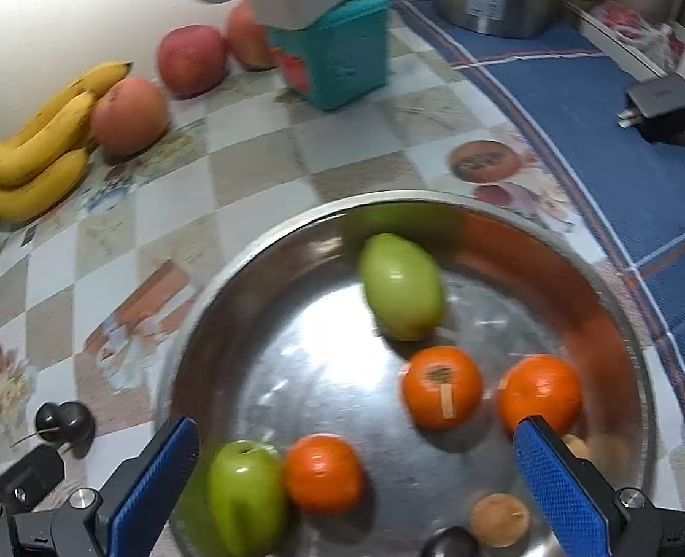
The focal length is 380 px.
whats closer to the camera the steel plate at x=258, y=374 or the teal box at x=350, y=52 The steel plate.
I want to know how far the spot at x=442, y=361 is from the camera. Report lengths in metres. 0.15m.
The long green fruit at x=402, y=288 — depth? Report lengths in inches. 6in.
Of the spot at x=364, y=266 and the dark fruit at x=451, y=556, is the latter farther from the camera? Nope.
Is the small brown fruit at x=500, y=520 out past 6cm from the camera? Yep.
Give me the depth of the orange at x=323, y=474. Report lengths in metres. 0.13m.
